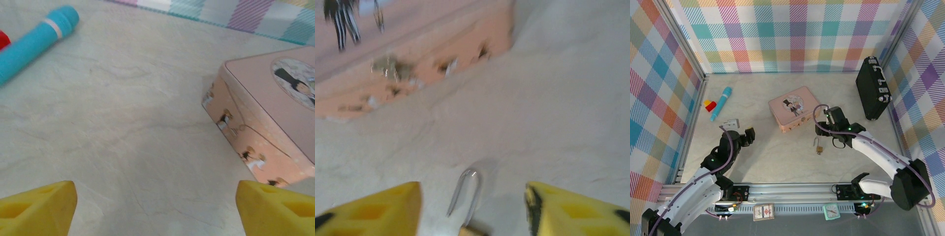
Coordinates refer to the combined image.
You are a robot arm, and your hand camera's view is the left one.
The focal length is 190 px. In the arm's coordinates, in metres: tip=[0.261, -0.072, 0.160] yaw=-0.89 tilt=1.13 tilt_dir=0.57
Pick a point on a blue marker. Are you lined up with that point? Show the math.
Blue marker: pixel (34, 42)
Going straight down, the gripper lands at: (125, 233)
Gap right in the picture: about -0.170 m
Gap up in the picture: about 0.255 m
Picture right, in the arm's axes = (cos(yaw), sin(yaw)) = (cos(-0.89), sin(-0.89)) = (0.629, -0.777)
Picture up, in the arm's axes = (-sin(yaw), cos(yaw)) = (0.777, 0.629)
Move = gap right * picture right + gap up * picture up = -0.170 * (0.629, -0.777) + 0.255 * (0.777, 0.629) = (0.091, 0.292) m
Target = tip + move = (0.261, -0.072) + (0.091, 0.292) = (0.352, 0.220) m
Distance to move = sqrt(0.091^2 + 0.292^2) = 0.306 m
Lined up (within 0.02 m)? 0.306 >= 0.02, so no
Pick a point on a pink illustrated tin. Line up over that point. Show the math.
Pink illustrated tin: pixel (266, 122)
Going straight down, the gripper lands at: (125, 233)
Gap right in the picture: about 0.152 m
Gap up in the picture: about 0.110 m
Picture right, in the arm's axes = (cos(yaw), sin(yaw)) = (cos(-0.89), sin(-0.89)) = (0.629, -0.777)
Picture up, in the arm's axes = (-sin(yaw), cos(yaw)) = (0.777, 0.629)
Move = gap right * picture right + gap up * picture up = 0.152 * (0.629, -0.777) + 0.110 * (0.777, 0.629) = (0.181, -0.049) m
Target = tip + move = (0.261, -0.072) + (0.181, -0.049) = (0.442, -0.121) m
Distance to move = sqrt(0.181^2 + (-0.049)^2) = 0.188 m
Lined up before moving (within 0.02 m)? 0.188 >= 0.02, so no
